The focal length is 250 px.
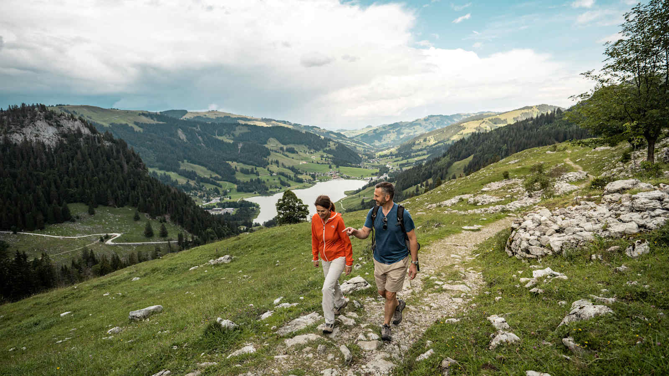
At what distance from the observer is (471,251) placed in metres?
15.5

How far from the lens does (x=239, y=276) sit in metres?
20.5

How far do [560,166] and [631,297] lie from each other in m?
48.5

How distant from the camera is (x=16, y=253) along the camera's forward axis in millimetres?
47000

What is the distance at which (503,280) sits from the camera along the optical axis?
9727 mm

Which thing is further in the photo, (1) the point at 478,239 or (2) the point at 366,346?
(1) the point at 478,239

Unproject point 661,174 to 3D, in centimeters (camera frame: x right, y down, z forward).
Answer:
(2029, -82, 1555)

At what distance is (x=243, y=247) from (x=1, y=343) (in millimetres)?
17804

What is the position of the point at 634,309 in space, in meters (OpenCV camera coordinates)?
(5.99, 2.43, 5.00)

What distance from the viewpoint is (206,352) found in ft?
23.6

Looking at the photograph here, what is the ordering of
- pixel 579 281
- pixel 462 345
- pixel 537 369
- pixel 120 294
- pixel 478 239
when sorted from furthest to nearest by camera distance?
pixel 120 294
pixel 478 239
pixel 579 281
pixel 462 345
pixel 537 369

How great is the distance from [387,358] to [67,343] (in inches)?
642

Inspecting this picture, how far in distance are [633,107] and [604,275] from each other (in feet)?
70.7

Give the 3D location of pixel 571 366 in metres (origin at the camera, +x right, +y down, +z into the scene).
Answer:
(3.88, 2.92, 4.11)

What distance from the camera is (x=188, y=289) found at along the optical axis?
19.8 meters

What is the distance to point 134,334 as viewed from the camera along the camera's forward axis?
1077 centimetres

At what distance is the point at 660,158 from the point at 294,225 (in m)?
37.2

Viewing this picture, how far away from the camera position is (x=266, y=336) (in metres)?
7.60

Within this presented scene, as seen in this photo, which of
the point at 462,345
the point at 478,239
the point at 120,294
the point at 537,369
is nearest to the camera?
the point at 537,369

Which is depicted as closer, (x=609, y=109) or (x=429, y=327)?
(x=429, y=327)

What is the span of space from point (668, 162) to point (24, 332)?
46601mm

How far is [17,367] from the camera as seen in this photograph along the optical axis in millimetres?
9516

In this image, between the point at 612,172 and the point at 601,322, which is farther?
the point at 612,172
